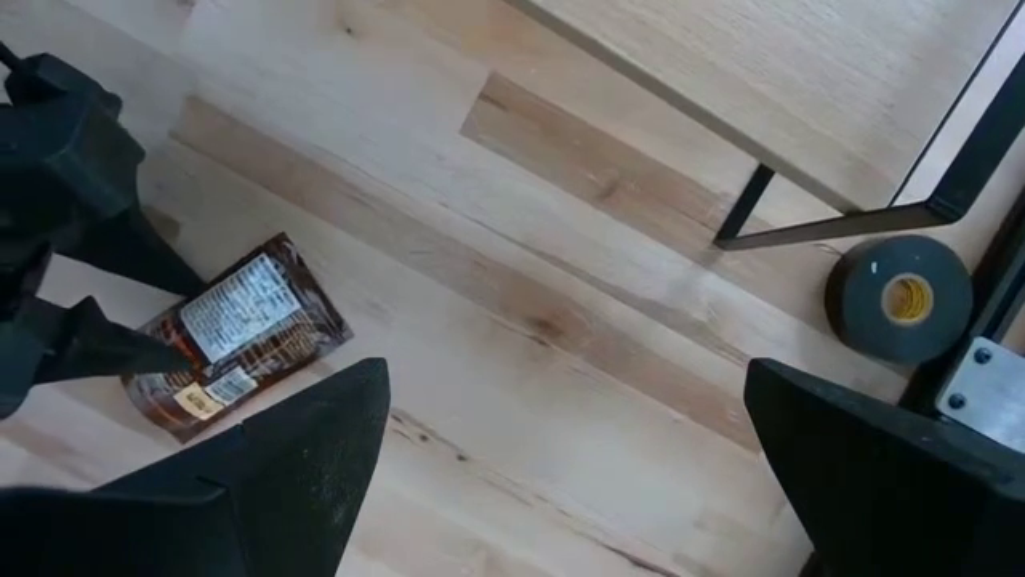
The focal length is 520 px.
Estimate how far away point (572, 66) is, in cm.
32.1
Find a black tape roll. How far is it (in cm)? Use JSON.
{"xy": [899, 287], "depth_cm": 31.1}
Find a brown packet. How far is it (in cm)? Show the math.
Pixel: (261, 326)
Opposite edges: (137, 405), (318, 284)
Span in pixels = √((318 − 137)² + (405 − 284)²) = 218 px
Actual span ≈ 12.9 cm
Depth = focal length × actual span / span in pixels = 520 × 12.9 / 218 = 30.8 cm
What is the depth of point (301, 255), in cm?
32.5
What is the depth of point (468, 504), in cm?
33.3
